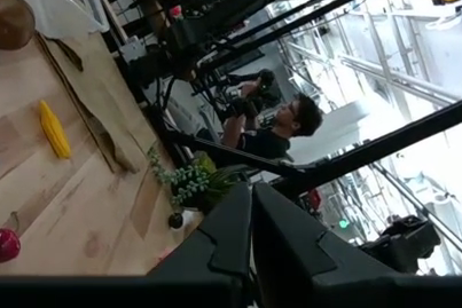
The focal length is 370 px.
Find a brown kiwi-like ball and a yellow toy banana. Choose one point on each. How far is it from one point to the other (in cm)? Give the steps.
Brown kiwi-like ball: at (5, 14), depth ~ 34.9 cm
Yellow toy banana: at (51, 123), depth ~ 38.8 cm
Offset across the image ~ 10.5 cm
Depth offset = 38.8 - 34.9 = 3.9 cm
Straight-line distance = sqrt(offset across the image**2 + depth offset**2) = sqrt(10.5**2 + 3.9**2) = 11.2 cm
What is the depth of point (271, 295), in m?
0.083
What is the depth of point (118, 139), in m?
0.535
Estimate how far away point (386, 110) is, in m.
4.332
